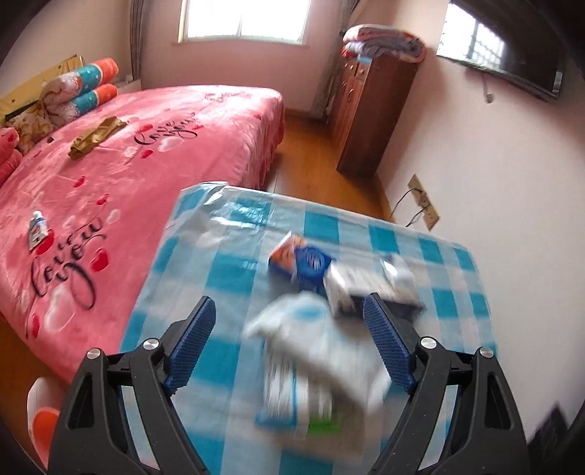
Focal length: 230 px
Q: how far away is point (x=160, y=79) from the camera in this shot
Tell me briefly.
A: About 182.8 centimetres.
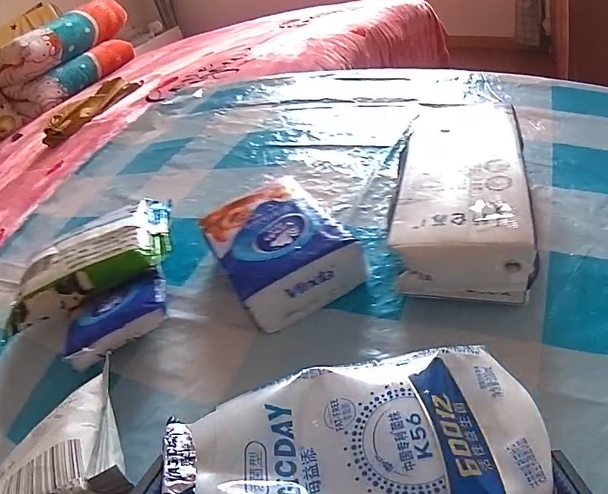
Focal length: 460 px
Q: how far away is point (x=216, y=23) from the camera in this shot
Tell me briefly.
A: About 282.4 centimetres.
